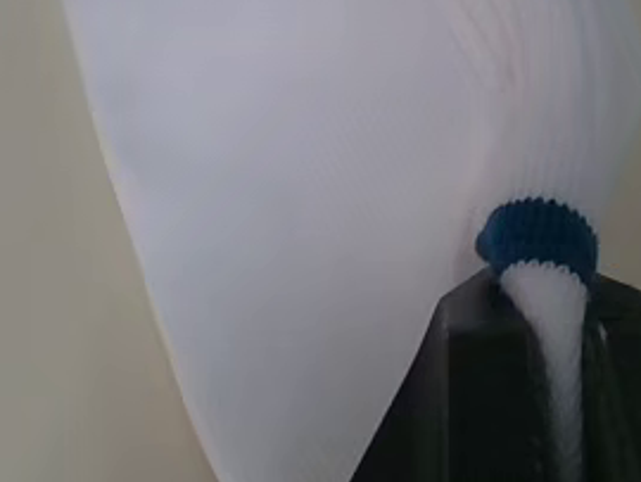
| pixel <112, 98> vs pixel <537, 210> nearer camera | pixel <537, 210> |
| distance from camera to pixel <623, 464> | 61 millimetres |
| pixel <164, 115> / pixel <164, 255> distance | 18 millimetres |
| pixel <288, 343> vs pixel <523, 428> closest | pixel <523, 428> |
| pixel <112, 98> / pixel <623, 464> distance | 86 millimetres |
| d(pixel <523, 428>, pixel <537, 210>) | 26 millimetres |
